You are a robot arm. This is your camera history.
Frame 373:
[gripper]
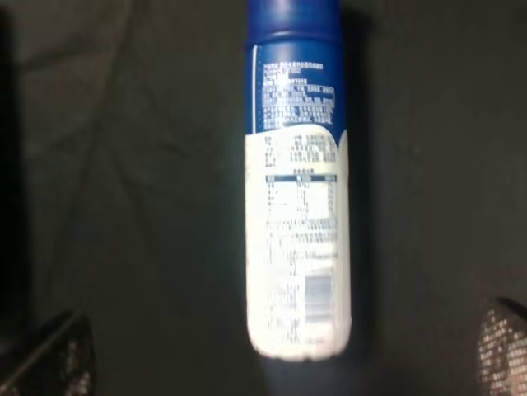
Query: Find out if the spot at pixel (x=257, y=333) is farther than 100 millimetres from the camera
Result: yes
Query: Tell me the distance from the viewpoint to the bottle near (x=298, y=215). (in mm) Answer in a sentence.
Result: Relative to the camera, the bottle near (x=298, y=215) sits at a depth of 220 millimetres.
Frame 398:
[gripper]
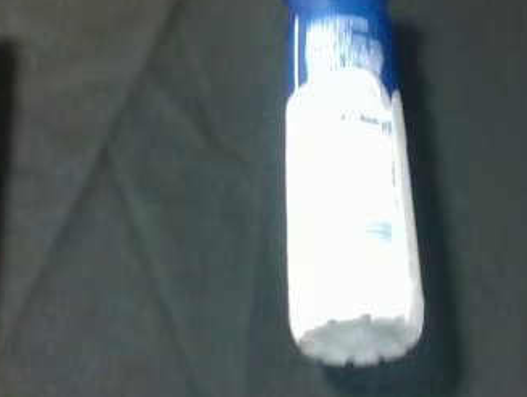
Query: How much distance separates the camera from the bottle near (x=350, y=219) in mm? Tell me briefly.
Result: The bottle near (x=350, y=219) is at a depth of 362 millimetres.
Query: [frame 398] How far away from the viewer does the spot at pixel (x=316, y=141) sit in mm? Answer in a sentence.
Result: The camera sees the spot at pixel (x=316, y=141) at a depth of 384 millimetres.
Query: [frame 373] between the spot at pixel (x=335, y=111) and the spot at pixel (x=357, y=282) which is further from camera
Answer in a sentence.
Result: Of the spot at pixel (x=335, y=111) and the spot at pixel (x=357, y=282), the one with the larger depth is the spot at pixel (x=357, y=282).
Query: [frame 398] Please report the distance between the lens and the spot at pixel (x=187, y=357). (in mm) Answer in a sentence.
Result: From where the picture was taken, the spot at pixel (x=187, y=357) is about 396 millimetres away.
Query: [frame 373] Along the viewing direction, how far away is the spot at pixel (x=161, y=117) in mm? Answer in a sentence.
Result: Along the camera's viewing axis, the spot at pixel (x=161, y=117) is 272 millimetres out.
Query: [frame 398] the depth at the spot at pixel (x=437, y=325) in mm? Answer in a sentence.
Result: The spot at pixel (x=437, y=325) lies at roughly 391 millimetres from the camera.
